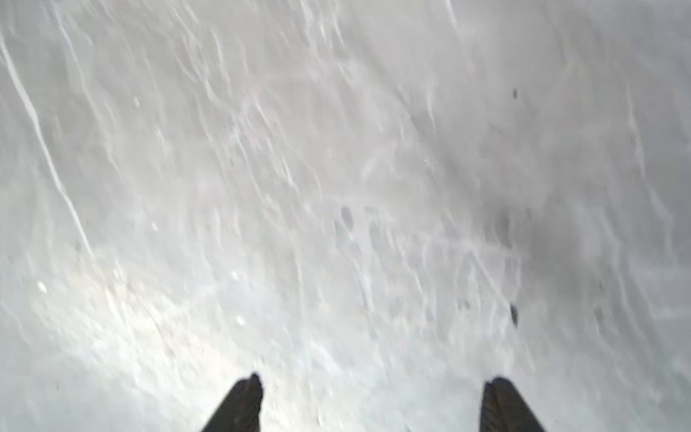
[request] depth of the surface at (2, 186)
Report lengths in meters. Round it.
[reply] About 0.19m.
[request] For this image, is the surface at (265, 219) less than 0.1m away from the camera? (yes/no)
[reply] No.
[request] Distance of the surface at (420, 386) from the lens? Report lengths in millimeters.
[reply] About 175mm.
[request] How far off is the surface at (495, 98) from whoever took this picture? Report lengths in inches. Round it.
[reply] About 6in.
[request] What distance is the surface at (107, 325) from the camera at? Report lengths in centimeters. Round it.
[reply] About 19cm.
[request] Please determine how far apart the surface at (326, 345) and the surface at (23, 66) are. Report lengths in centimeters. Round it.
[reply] About 14cm.
